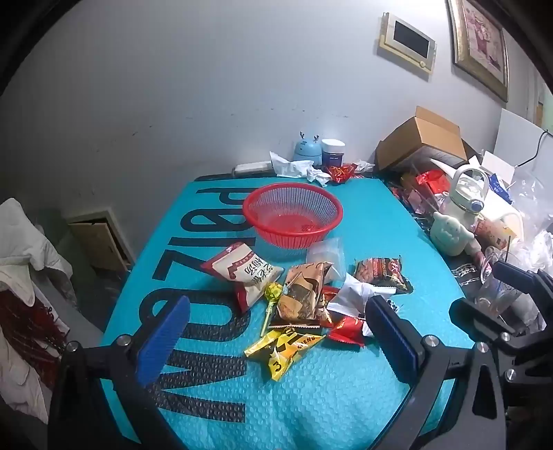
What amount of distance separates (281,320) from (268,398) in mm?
100

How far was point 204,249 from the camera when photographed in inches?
14.58

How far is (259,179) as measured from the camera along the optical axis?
588mm

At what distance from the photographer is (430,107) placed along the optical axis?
52.5 centimetres

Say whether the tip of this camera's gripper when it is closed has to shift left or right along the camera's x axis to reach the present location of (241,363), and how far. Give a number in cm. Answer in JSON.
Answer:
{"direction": "left", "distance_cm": 4.0}

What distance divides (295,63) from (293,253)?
531 millimetres

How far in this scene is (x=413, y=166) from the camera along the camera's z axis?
48.0cm

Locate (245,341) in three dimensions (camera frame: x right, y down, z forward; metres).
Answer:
(-0.038, 0.135, 0.242)

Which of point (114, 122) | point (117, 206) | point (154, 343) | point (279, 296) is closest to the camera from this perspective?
point (154, 343)

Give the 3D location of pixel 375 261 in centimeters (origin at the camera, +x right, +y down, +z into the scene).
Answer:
(14.5, 3.9, 28.3)

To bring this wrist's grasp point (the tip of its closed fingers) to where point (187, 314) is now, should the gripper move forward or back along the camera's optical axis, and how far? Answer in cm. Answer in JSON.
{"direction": "back", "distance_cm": 2.8}

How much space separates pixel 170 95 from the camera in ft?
1.59

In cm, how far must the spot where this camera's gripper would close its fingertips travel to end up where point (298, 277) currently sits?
15.7

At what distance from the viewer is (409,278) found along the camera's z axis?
1.001ft

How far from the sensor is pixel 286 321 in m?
0.24

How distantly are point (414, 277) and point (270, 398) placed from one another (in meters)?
0.29

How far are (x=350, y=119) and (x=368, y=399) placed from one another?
701mm

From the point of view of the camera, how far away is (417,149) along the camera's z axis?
1.466ft

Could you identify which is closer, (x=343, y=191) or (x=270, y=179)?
(x=343, y=191)

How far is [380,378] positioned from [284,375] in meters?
0.12

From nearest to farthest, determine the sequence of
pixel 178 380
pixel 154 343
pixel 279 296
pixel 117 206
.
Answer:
pixel 154 343, pixel 178 380, pixel 279 296, pixel 117 206

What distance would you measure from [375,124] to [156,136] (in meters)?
0.72

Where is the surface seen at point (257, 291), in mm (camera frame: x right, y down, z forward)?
(-24, 74, 267)

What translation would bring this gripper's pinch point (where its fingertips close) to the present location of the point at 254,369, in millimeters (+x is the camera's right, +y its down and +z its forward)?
(-25, 125, 82)

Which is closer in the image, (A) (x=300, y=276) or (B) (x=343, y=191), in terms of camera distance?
(A) (x=300, y=276)

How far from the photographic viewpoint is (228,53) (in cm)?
42.9
